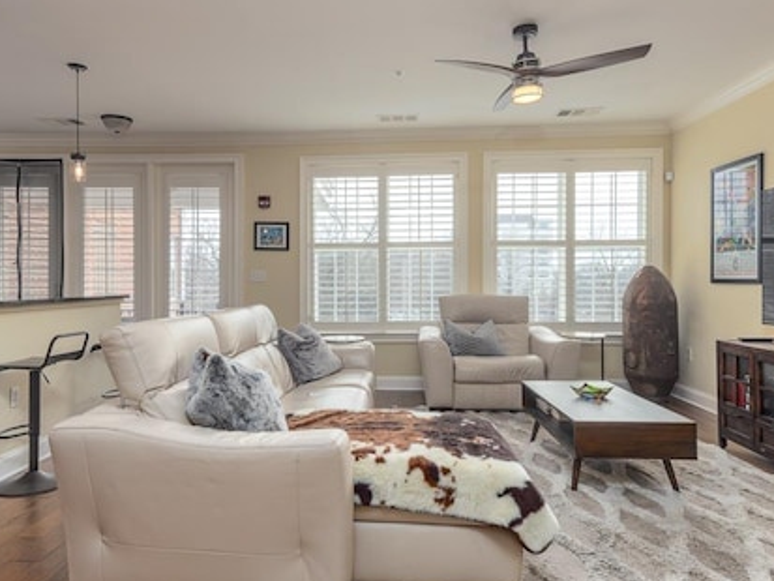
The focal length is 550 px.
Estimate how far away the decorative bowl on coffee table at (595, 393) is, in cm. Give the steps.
Edges: (571, 387), (613, 388)
Real size: about 24.6 cm
Size in pixels = sqrt((613 - 571)^2 + (388 - 387)^2) = 42 px
Distance = focal length * real size / size in pixels = 550 * 24.6 / 42 = 322.1 cm
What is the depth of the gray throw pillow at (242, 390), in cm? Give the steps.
Edges: (184, 410), (284, 411)
Real size: about 34.5 cm
Size in pixels = sqrt((284 - 184)^2 + (411 - 410)^2) = 100 px
Distance = focal length * real size / size in pixels = 550 * 34.5 / 100 = 189.8 cm
